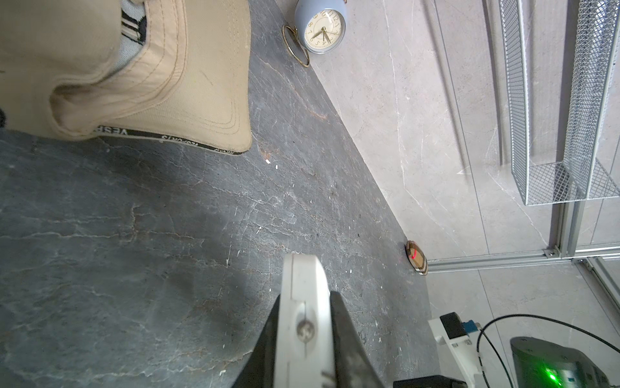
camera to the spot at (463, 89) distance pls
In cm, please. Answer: 44.2 cm
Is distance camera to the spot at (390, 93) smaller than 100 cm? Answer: yes
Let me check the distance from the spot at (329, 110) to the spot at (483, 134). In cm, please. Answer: 36.2 cm
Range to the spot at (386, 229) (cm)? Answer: 57.8 cm
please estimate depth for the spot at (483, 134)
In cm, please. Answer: 49.7 cm
